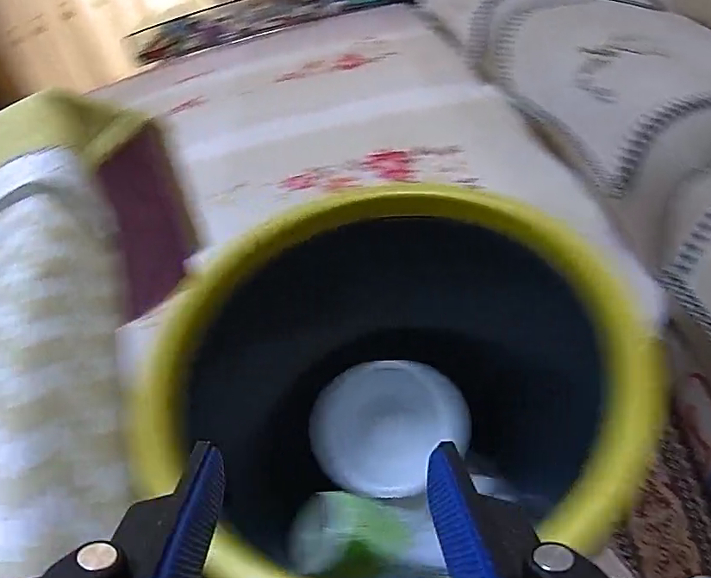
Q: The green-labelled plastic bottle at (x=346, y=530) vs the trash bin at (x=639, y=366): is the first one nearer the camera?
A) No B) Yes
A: A) No
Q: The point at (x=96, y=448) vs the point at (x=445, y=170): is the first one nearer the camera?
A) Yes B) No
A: A) Yes
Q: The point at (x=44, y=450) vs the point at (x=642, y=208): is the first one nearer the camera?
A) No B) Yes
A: B) Yes
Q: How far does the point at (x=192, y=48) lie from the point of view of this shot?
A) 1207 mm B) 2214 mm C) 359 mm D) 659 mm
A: B) 2214 mm
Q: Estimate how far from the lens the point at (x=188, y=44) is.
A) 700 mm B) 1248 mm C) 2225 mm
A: C) 2225 mm
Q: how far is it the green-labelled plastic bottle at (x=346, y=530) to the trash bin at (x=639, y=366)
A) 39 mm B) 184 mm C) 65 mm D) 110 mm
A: B) 184 mm
